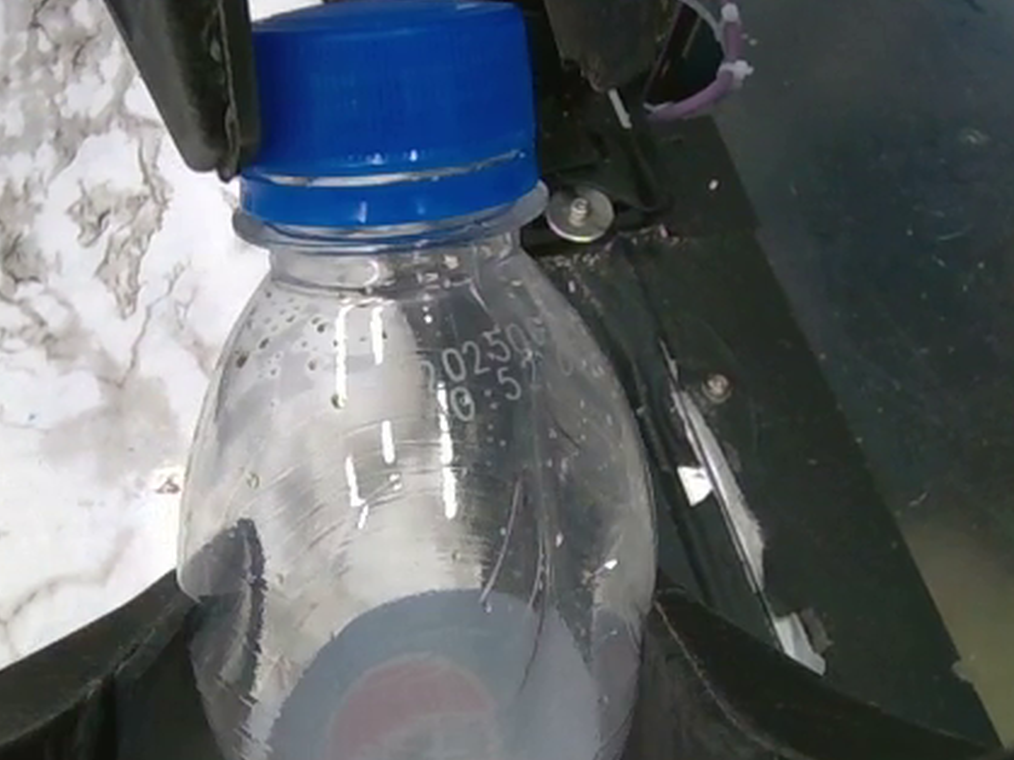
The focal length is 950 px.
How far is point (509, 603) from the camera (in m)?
0.10
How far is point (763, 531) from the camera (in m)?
0.36
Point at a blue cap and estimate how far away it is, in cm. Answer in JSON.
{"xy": [398, 100], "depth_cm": 8.2}
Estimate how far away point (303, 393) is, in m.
0.10
